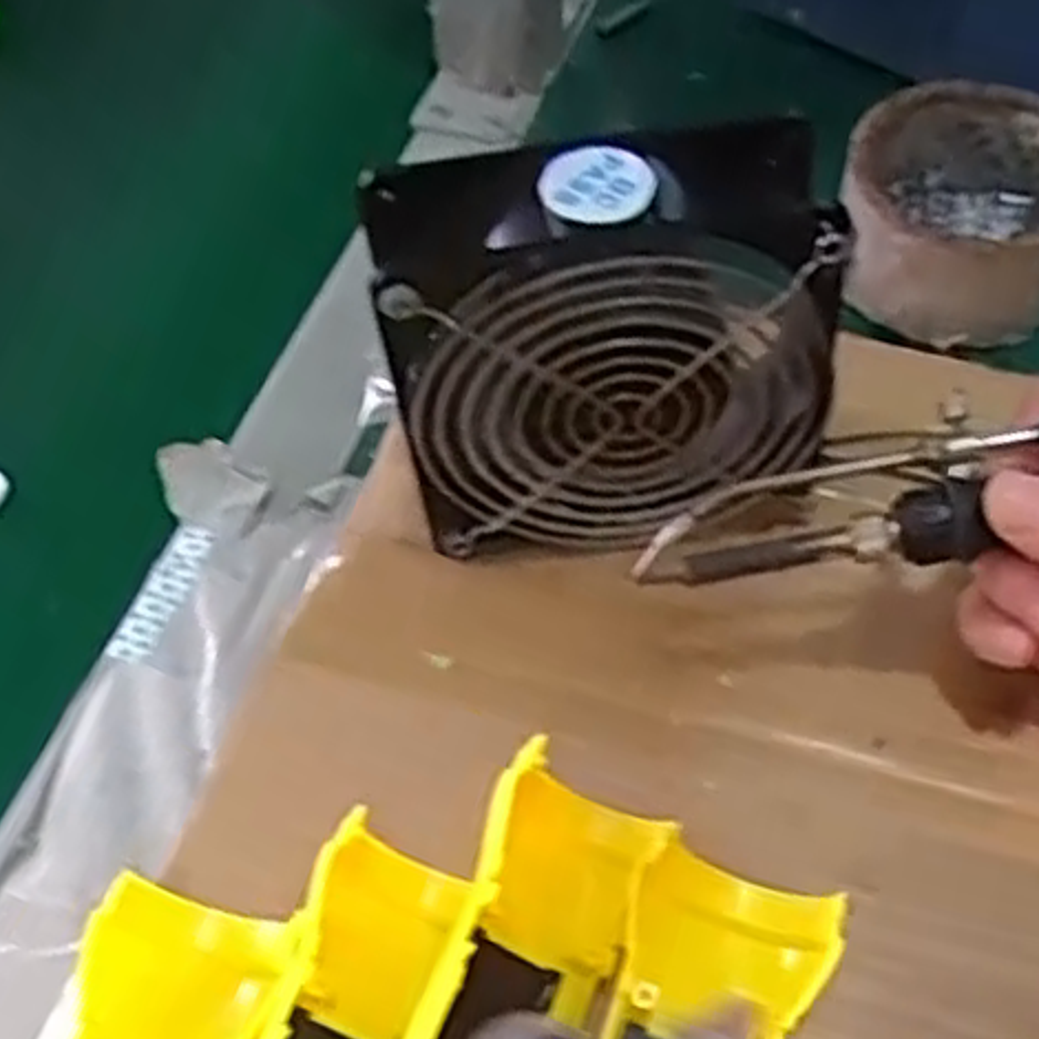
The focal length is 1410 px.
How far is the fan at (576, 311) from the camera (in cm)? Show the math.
Edge pixels: (372, 304), (840, 304)
Actual size ≈ 13.2 cm
Size in pixels = 840 - 372 = 468 px
Depth = focal length * actual size / size in pixels = 1410 * 13.2 / 468 = 39.8 cm
